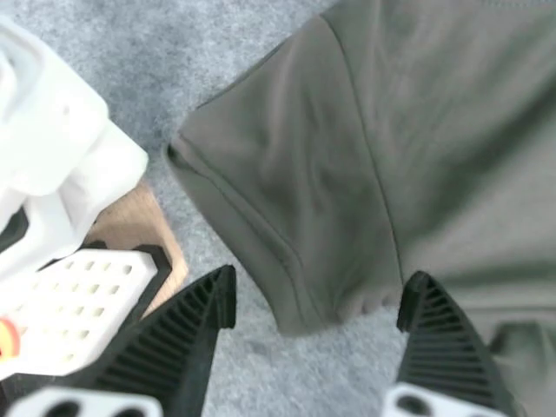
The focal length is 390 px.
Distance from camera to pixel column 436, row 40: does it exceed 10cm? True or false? true
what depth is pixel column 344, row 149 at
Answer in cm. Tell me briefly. The depth of pixel column 344, row 149 is 19.6cm.
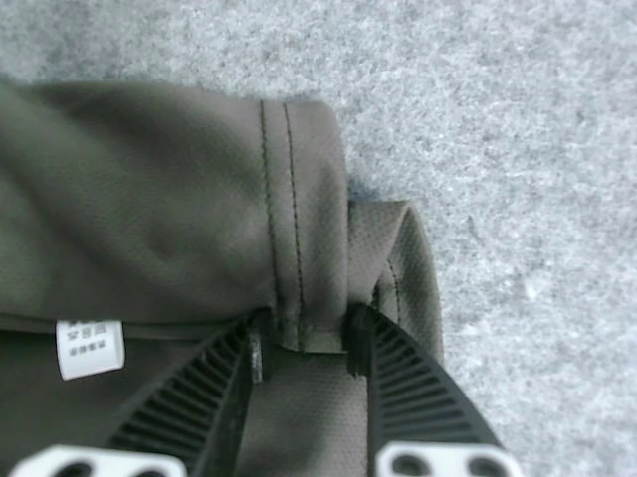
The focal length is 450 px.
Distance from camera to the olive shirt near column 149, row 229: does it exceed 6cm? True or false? true
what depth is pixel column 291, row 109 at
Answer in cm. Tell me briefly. The depth of pixel column 291, row 109 is 11.7cm.
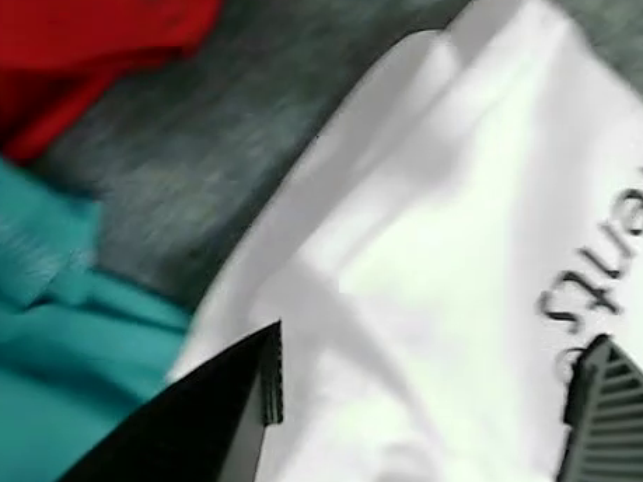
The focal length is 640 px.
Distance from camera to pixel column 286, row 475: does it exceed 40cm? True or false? false
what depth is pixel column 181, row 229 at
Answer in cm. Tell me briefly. The depth of pixel column 181, row 229 is 17.2cm.
